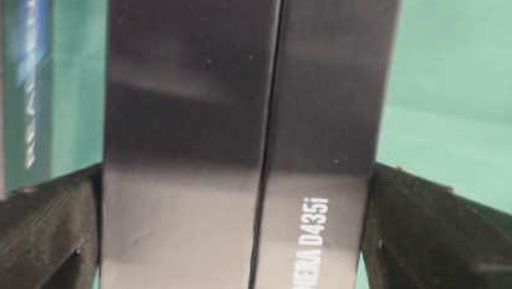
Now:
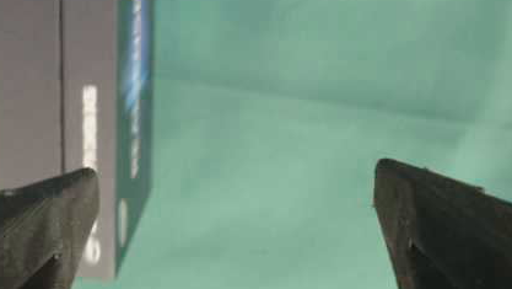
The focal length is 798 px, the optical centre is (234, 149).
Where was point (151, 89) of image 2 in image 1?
hidden
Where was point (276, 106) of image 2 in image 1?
[451, 130]
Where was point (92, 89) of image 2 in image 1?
hidden
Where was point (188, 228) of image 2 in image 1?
hidden
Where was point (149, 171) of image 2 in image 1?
hidden
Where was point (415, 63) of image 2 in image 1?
out of view
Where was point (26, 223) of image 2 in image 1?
on the gripper
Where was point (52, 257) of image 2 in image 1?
on the gripper
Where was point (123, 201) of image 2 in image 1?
hidden
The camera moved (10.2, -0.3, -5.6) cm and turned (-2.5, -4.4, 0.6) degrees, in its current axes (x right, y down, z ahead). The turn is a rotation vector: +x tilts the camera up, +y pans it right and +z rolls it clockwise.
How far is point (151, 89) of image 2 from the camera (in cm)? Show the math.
Same point in image 1: hidden, so can't triangulate
Depth by eye ≈ 39.7 cm
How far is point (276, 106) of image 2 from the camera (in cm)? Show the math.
Same point in image 1: (451, 130)
Lens distortion: small
Corrected for the turn = (451, 130) rotated by (2.5, 4.4, -0.6) degrees = (518, 92)
Shift in x = 518 - 276 = 242 px
Pixels from centre = 518 - 234 = 284 px
Depth = (focal length * move right - pixels from centre * move ahead) / shift = (798 * 10.2 - 284 * (-5.6)) / 242 = (8139.6 - (-1590.4)) / 242 = 9730 / 242 = 40.2 cm
